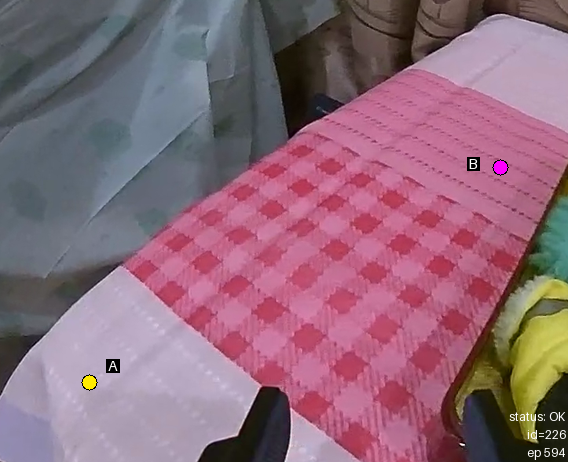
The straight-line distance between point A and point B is 297 millimeters.
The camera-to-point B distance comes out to 316 millimeters.
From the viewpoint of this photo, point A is 239 millimeters away.
